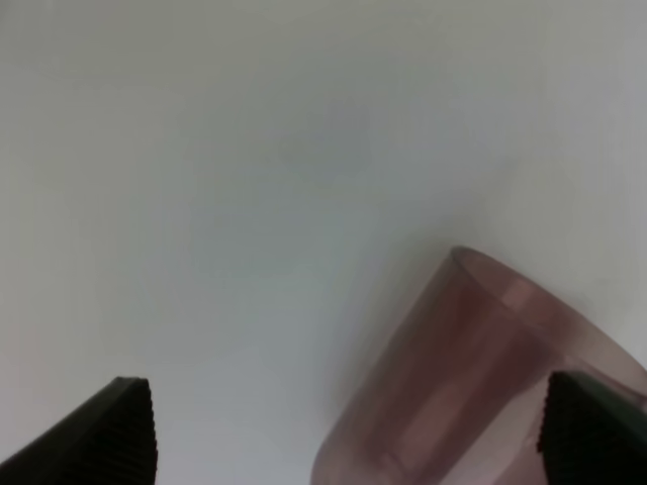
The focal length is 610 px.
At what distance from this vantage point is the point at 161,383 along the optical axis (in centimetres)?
22.7

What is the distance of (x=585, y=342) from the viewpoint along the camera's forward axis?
194 mm

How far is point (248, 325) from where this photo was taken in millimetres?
216

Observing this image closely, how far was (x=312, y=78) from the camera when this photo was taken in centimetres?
19.6

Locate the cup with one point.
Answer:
[475,375]

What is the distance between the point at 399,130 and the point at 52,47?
12.3 cm

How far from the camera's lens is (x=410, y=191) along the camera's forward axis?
0.196 m

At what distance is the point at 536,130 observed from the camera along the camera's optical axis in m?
0.185

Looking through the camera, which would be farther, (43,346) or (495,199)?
(43,346)

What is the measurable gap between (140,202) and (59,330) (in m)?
0.061

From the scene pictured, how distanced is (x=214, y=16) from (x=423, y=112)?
0.074 m

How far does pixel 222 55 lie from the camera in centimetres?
20.1

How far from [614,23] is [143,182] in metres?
0.156

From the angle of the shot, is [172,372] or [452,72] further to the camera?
[172,372]

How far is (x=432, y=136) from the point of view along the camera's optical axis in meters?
0.192

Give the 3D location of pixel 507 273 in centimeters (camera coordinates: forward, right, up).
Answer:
(19.5, 5.9, -1.1)

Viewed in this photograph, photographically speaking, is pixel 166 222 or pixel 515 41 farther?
pixel 166 222

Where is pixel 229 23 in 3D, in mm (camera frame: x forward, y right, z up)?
(199, -29, 69)
